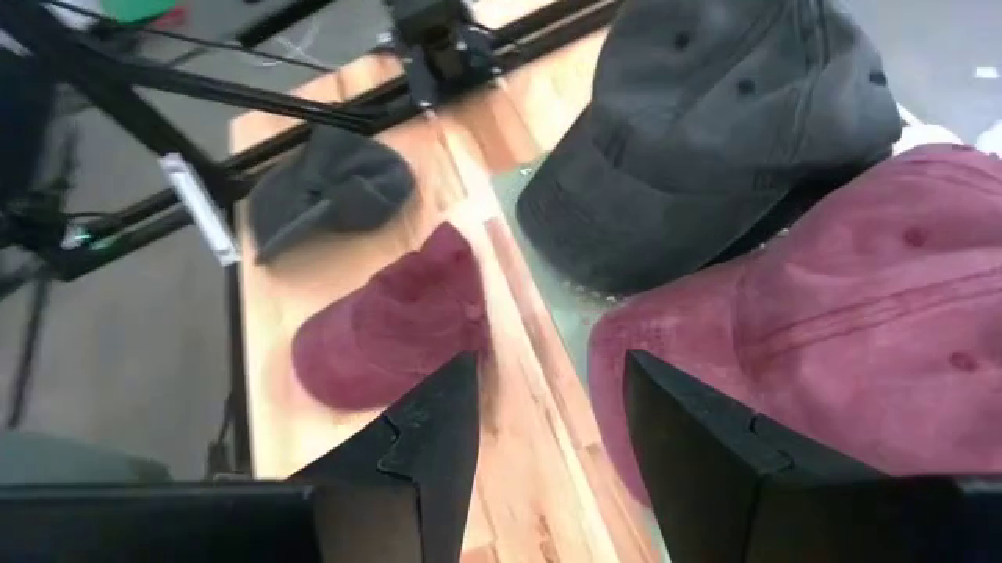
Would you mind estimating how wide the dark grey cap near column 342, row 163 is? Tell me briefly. Just about 21.5 cm.
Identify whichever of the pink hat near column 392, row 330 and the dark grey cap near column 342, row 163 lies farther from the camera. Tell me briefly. I think the dark grey cap.
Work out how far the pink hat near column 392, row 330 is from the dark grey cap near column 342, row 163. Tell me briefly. approx 28.6 cm
